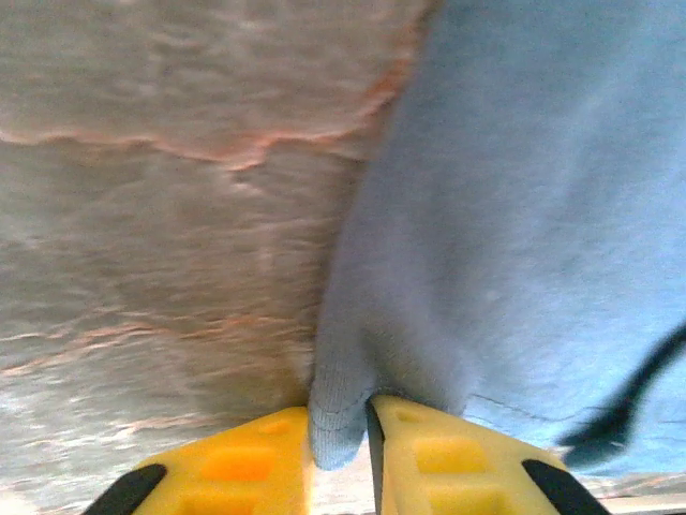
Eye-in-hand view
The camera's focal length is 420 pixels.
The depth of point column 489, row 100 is five centimetres.
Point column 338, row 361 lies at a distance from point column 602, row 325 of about six centimetres.
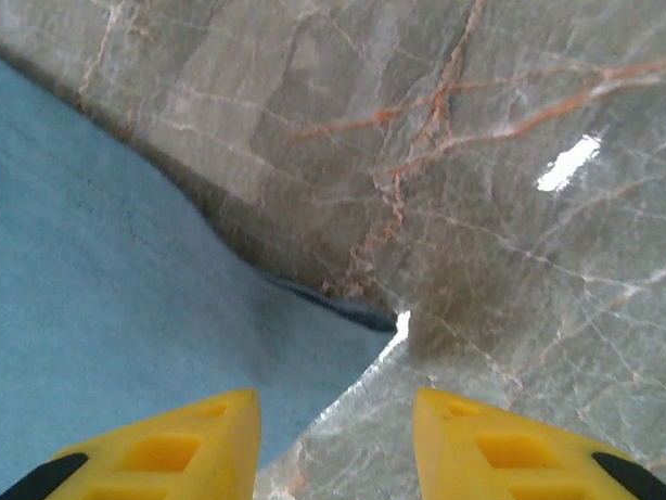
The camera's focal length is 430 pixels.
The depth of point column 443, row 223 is nine centimetres.
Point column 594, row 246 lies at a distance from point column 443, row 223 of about three centimetres.
